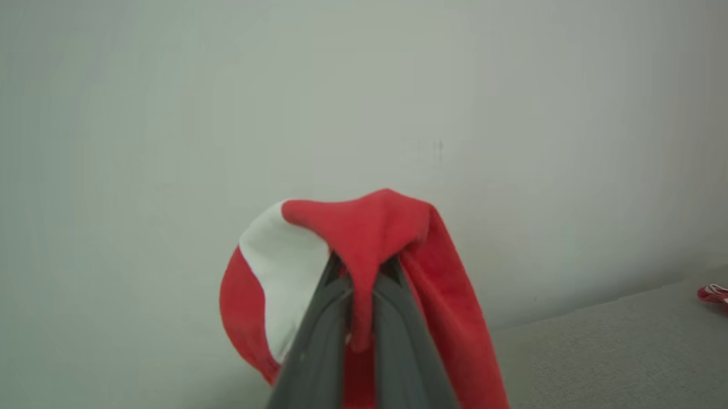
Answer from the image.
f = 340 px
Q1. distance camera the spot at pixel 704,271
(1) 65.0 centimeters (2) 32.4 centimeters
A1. 1

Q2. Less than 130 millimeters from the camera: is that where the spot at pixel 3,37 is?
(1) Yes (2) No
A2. 2

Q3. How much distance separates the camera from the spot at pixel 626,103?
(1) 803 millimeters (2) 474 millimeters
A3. 2

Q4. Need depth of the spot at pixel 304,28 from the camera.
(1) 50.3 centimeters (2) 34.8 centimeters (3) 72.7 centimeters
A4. 2

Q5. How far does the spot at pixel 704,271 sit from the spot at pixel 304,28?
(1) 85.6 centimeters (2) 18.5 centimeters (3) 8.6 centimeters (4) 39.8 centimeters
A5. 1

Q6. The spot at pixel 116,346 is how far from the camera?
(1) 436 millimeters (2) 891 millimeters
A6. 1

